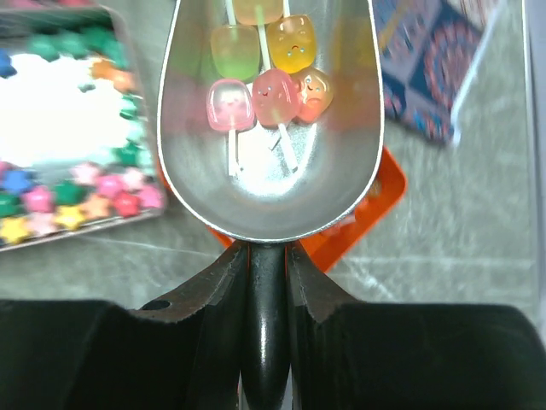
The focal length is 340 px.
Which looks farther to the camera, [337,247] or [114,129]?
[337,247]

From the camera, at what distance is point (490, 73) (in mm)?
438

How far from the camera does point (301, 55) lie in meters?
0.134

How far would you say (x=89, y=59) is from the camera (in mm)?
295

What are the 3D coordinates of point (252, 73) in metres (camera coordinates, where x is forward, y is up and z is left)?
(0.135, 0.052, 0.011)

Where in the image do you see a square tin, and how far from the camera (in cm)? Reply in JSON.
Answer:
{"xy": [60, 161], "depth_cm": 29.9}

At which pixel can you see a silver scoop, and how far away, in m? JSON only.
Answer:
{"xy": [273, 184], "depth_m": 0.134}

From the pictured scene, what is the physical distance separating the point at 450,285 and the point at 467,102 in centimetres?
24.1

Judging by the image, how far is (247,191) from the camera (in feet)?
0.434

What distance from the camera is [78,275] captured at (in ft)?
1.032

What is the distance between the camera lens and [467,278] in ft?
1.494

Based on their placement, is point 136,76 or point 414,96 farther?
point 414,96

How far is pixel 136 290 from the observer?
331 millimetres

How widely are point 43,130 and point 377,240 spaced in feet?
1.193

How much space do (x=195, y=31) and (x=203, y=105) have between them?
0.087 ft

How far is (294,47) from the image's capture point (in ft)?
0.434

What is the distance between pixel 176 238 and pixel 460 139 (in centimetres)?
37.1

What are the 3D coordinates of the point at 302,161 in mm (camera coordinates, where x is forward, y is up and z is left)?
(137, 17, -9)

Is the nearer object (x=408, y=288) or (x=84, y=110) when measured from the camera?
(x=84, y=110)
